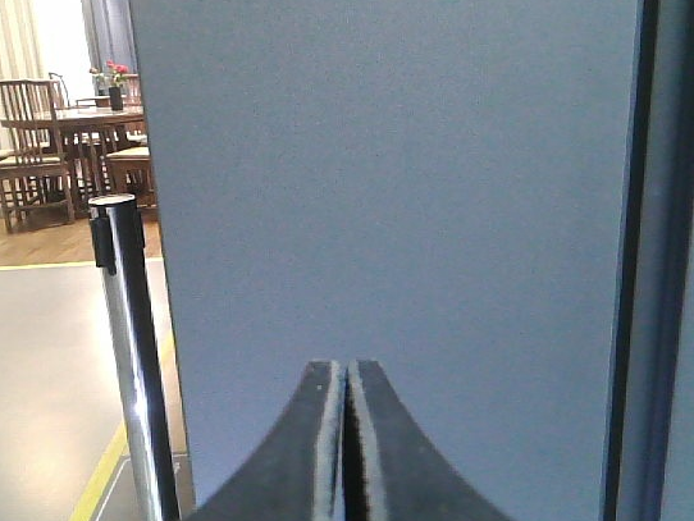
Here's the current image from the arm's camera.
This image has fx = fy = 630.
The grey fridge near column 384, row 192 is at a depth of 20 inches.
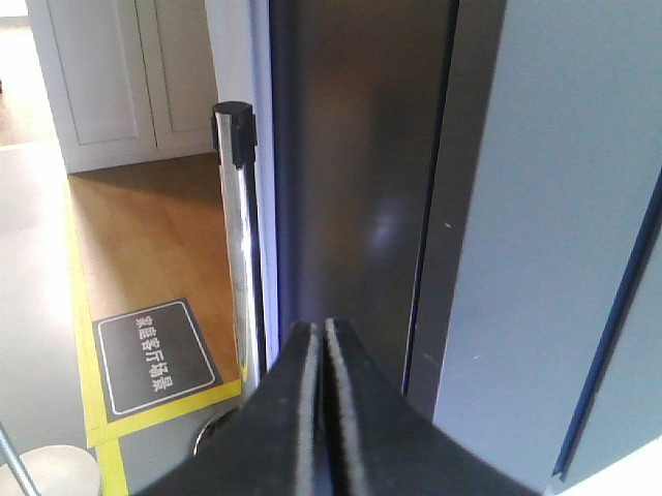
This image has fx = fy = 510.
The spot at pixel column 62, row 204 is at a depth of 93 inches.
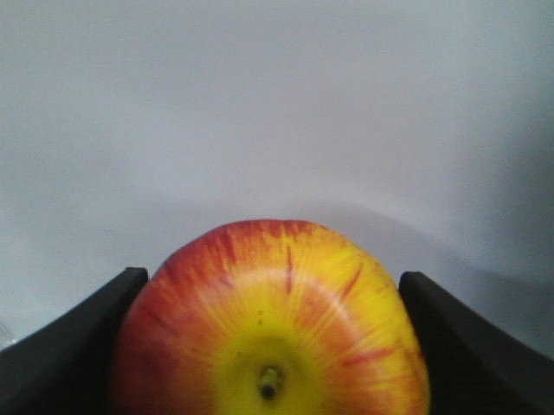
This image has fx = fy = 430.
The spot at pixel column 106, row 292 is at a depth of 4 inches.
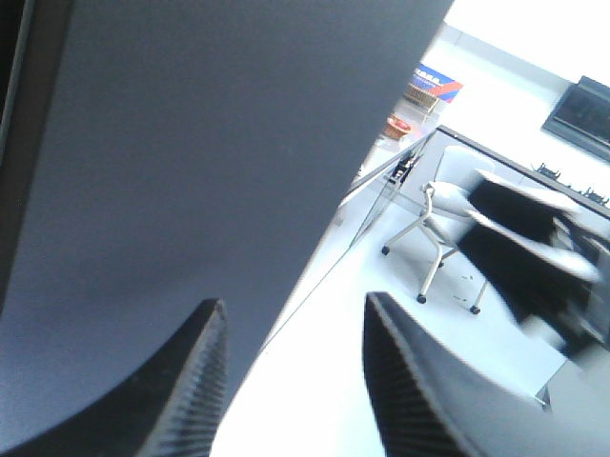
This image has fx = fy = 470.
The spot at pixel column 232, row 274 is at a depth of 20 inches.
